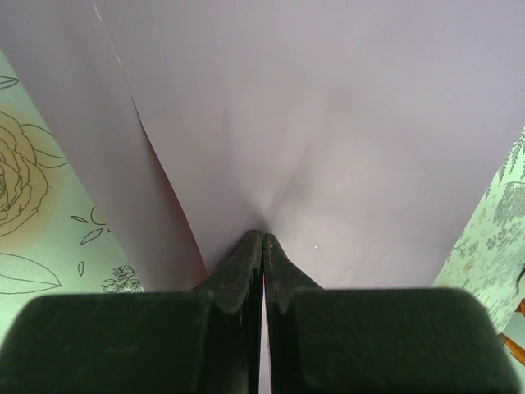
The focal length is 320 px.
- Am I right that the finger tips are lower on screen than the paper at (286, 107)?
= yes
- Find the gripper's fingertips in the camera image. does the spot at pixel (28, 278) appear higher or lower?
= lower
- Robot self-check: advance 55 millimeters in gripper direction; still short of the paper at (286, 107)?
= no
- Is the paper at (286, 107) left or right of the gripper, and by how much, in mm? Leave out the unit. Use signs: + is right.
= 9
